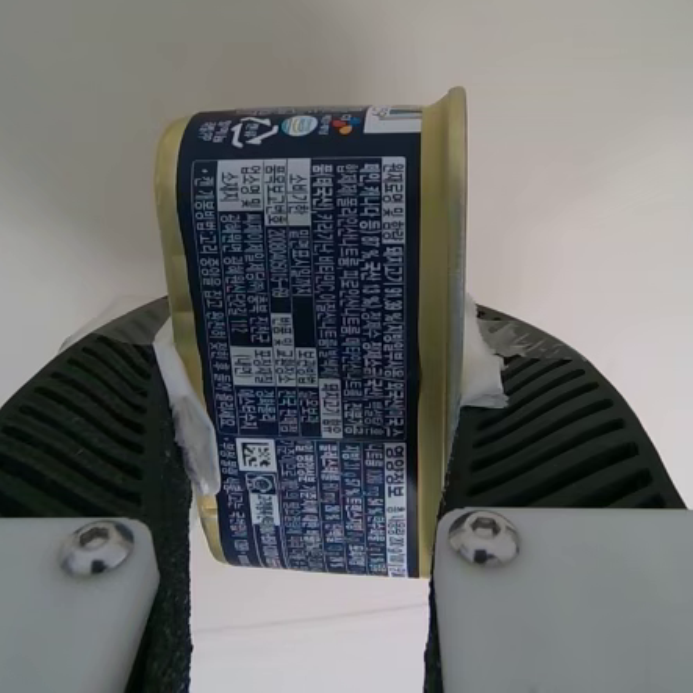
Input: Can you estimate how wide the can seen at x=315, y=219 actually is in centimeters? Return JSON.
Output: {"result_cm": 5}
